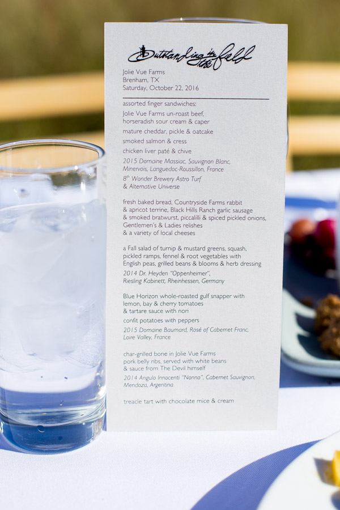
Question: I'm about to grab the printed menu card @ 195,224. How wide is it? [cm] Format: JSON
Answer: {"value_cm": 9.7}

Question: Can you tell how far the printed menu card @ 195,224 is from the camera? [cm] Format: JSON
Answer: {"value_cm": 43.2}

